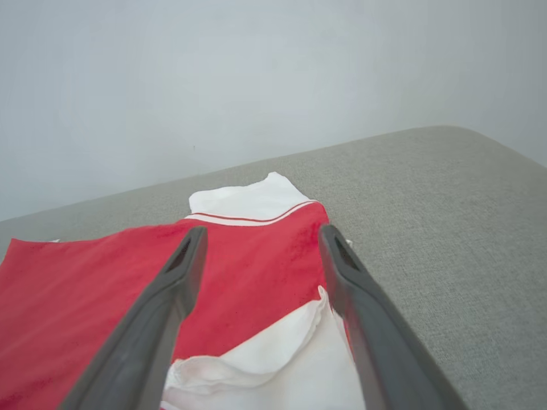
Looking at the garment seen at 96,296 and the spot at pixel 88,194, the camera sits closer to the garment seen at 96,296.
Comparing the spot at pixel 499,265 and the spot at pixel 407,191, the smaller distance from the camera belongs to the spot at pixel 499,265.
The image puts the spot at pixel 282,315 at a depth of 21.3 cm.
Ranking the spot at pixel 230,155 and the spot at pixel 387,243 by depth, the farther comes out as the spot at pixel 230,155.
Seen from the camera, the spot at pixel 197,241 lies at a depth of 10.0 cm.
